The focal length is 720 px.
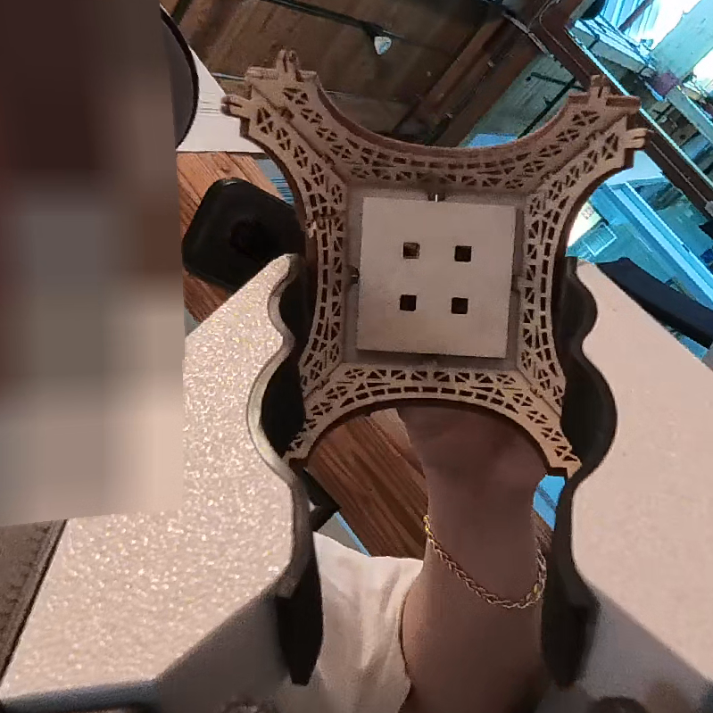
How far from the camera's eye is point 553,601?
0.249 ft

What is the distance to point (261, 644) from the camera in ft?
0.238

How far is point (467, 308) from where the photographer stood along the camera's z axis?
0.487 feet

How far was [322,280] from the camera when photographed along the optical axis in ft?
0.491

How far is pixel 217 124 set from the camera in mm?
1220

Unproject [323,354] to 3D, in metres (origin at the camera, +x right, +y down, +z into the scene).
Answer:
(-0.006, -0.001, 0.151)

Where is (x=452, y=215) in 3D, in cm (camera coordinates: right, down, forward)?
(2.0, -2.9, 14.4)

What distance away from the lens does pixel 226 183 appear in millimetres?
301

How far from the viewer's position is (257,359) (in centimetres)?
10.3

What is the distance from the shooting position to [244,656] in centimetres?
7.1

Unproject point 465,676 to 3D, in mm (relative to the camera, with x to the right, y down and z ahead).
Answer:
(65, 179, 412)

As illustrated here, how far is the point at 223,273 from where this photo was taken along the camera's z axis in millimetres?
304
